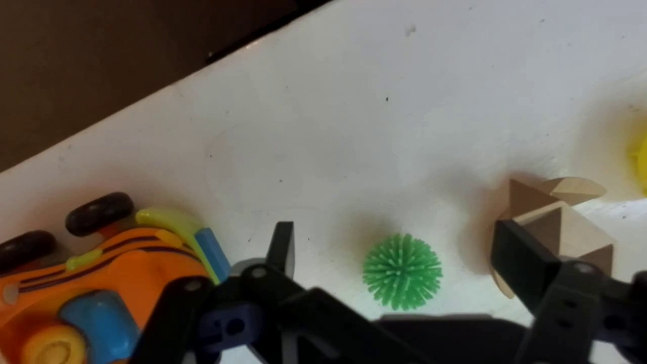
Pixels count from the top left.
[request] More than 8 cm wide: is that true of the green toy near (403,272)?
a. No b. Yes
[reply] a
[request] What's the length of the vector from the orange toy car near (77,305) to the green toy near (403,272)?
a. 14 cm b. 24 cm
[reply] a
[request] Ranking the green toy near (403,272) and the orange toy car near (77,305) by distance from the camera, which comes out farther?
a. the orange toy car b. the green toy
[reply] b
